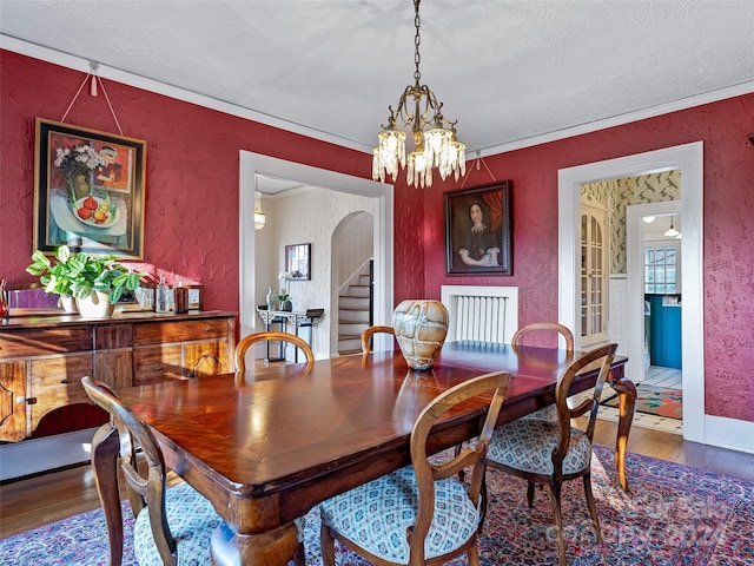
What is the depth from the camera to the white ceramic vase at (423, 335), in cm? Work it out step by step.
Edges: (420, 299), (420, 370)
Physical size across the view ≈ 30.7 cm
Size in the image = 370 − 299 = 71 px
Focal length ≈ 430 px
Distance = focal length × physical size ÷ size in the image = 430 × 30.7 ÷ 71 = 185.9 cm
